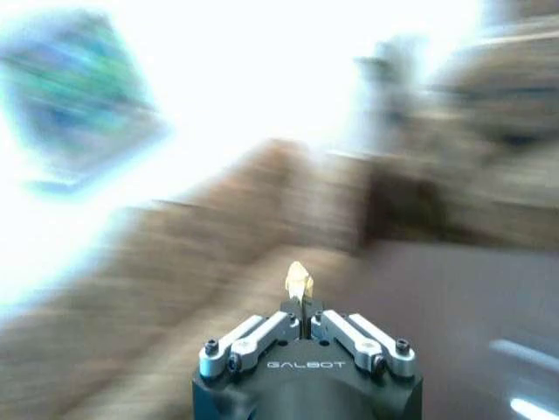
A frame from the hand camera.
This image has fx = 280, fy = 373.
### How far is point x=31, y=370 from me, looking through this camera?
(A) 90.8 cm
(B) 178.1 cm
A

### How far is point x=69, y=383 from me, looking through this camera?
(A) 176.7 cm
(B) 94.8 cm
B

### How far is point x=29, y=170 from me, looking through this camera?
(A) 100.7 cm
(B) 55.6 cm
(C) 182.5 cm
A

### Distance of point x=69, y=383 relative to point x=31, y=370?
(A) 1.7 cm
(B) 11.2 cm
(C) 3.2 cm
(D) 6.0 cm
B

